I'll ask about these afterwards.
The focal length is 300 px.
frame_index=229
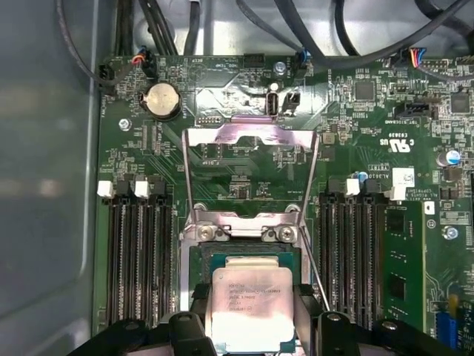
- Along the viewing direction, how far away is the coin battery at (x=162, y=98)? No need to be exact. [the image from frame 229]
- 7 inches
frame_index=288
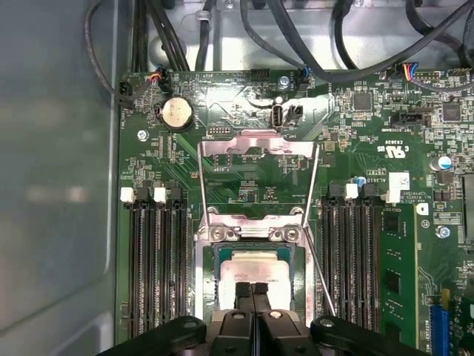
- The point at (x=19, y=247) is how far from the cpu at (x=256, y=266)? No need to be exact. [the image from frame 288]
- 5 inches
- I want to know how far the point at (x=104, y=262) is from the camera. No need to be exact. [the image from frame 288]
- 7 inches
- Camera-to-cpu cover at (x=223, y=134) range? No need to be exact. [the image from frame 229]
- 5 inches
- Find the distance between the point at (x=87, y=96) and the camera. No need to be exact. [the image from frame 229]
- 7 inches
